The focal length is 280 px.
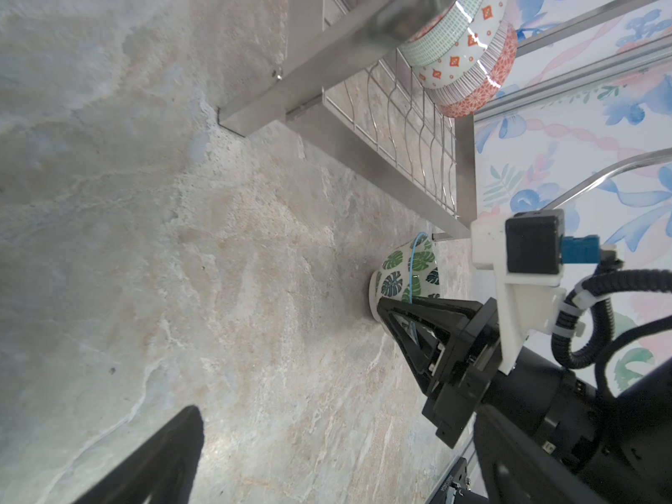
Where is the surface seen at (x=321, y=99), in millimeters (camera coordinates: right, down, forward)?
(-8, -76, 154)

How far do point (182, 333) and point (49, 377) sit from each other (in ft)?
0.17

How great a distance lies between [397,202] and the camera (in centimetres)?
38.0

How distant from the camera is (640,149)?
580 mm

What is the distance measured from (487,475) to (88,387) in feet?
0.53

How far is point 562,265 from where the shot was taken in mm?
154

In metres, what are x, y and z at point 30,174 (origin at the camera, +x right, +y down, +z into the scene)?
(-0.123, -0.029, 0.117)

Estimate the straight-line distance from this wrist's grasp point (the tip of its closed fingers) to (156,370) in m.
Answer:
0.11

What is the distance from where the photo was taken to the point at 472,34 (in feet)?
0.95

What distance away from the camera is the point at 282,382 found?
0.678ft

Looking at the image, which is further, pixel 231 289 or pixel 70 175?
pixel 231 289

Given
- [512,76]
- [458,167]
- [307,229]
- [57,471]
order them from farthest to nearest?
[512,76]
[458,167]
[307,229]
[57,471]

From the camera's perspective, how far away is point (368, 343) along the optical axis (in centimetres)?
30.0

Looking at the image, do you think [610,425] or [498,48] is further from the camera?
[498,48]

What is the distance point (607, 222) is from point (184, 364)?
0.81 metres

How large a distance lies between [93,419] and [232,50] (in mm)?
211

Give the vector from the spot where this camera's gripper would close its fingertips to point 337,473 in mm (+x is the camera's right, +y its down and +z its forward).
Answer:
(0, 131, 154)

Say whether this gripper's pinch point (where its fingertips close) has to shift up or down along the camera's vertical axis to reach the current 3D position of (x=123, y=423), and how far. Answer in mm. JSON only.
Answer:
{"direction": "down", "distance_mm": 23}

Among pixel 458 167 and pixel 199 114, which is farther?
pixel 458 167

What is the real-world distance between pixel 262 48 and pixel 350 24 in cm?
12.6

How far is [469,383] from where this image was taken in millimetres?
170

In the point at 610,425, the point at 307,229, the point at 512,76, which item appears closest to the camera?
the point at 610,425

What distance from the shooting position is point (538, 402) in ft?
0.55

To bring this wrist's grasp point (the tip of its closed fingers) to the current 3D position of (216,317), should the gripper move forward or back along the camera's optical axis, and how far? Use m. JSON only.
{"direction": "forward", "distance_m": 0.079}

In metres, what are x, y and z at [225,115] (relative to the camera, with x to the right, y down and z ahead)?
(-0.068, -0.078, 0.178)

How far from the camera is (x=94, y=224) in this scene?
0.430ft

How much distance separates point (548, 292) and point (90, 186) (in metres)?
0.24
